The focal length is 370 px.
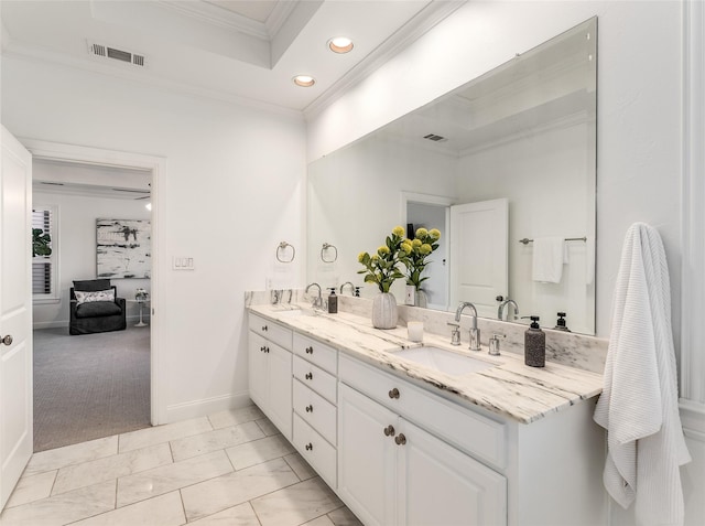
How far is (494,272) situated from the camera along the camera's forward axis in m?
1.78

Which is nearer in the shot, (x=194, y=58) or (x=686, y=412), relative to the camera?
(x=686, y=412)

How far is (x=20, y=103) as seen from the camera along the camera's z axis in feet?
7.85

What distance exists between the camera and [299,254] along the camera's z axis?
3457 mm

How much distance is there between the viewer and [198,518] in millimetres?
1834

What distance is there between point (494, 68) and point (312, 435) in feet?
6.94

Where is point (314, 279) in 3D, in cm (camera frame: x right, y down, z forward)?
(-35, 15, 337)

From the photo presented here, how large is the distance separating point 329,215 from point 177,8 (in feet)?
5.68

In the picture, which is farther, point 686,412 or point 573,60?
point 573,60

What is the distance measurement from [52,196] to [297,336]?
698 cm

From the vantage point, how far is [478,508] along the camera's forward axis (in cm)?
112

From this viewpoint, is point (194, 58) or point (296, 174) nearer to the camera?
point (194, 58)

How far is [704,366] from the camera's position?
114 cm

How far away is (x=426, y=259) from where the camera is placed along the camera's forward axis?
2.19 m

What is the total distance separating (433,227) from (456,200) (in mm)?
217

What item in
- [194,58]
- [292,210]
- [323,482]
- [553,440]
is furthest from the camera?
[292,210]

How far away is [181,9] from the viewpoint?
7.62 feet

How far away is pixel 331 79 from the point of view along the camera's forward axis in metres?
2.81

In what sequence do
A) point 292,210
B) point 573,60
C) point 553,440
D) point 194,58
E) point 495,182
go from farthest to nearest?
point 292,210 → point 194,58 → point 495,182 → point 573,60 → point 553,440

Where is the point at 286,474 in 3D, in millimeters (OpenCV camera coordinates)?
(-395, 1274, 2209)

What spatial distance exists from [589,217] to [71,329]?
7303 mm

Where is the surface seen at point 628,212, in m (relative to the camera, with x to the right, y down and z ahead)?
(0.99, -0.18, 1.31)

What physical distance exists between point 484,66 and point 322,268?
2011 millimetres
